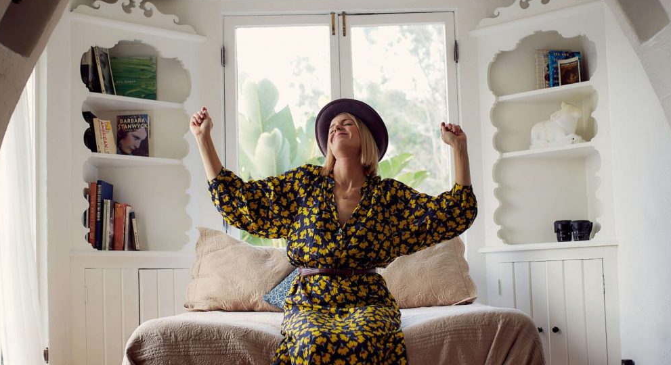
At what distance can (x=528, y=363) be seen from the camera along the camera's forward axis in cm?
238

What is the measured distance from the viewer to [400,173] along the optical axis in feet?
13.2

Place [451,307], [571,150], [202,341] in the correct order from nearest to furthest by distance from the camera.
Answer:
1. [202,341]
2. [451,307]
3. [571,150]

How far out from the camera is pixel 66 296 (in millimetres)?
3539

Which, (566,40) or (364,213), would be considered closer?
(364,213)

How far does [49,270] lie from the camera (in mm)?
3365

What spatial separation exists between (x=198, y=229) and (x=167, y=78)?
0.96 metres

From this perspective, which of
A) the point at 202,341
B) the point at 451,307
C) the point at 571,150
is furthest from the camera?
the point at 571,150

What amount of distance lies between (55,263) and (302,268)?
157 centimetres

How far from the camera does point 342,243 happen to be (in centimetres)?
248

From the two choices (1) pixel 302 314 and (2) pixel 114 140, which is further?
(2) pixel 114 140

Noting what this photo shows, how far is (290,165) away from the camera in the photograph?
400 centimetres

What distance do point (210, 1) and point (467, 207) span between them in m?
2.22

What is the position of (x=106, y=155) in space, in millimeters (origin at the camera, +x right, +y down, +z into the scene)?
(-1242, -145, 3713)

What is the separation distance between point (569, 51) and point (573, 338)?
1.64 metres

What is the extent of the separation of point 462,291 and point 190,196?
1.63 metres

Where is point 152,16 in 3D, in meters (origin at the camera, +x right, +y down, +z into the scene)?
(-1.04, -0.94, 3.89)

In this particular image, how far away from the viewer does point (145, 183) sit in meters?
4.03

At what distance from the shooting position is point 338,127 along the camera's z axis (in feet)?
9.06

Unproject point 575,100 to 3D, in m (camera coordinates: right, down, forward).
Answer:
(1.40, -0.48, 4.01)

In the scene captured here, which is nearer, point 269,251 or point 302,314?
point 302,314

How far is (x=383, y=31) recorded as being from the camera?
4065 millimetres

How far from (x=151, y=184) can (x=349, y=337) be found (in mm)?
2217
